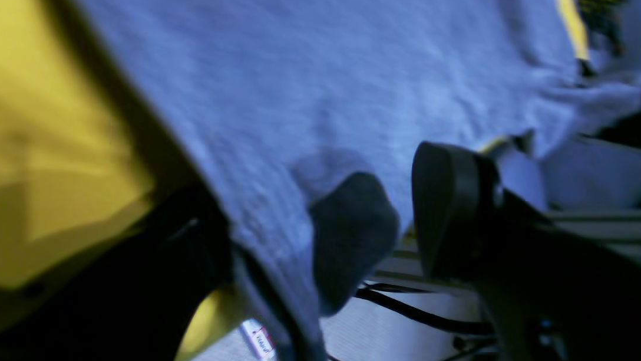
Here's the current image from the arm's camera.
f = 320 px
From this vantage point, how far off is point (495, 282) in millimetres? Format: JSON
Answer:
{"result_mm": 74}
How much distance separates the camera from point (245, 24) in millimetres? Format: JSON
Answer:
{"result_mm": 112}
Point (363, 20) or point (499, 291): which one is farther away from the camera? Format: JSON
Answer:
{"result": "point (363, 20)"}
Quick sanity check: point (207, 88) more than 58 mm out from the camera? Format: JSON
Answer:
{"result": true}
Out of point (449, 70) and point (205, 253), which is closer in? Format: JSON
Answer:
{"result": "point (205, 253)"}
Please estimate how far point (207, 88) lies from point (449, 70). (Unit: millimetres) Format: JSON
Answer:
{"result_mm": 169}
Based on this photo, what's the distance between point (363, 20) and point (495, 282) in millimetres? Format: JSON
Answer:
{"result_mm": 132}
